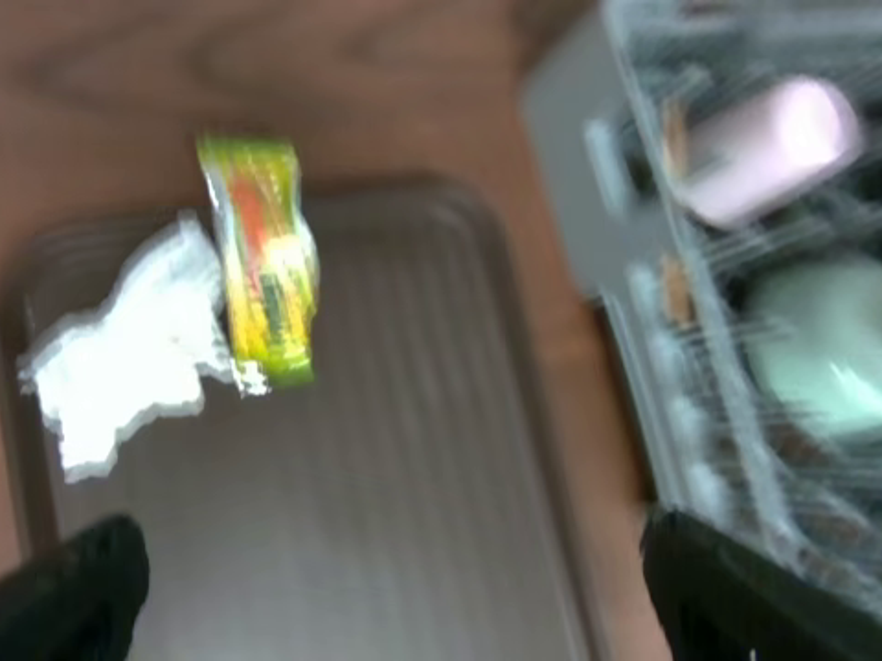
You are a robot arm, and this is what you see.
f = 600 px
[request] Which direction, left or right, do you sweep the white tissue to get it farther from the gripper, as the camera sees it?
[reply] left
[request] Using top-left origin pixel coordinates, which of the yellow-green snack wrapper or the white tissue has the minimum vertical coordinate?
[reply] the yellow-green snack wrapper
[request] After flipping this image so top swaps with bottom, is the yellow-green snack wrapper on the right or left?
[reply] left
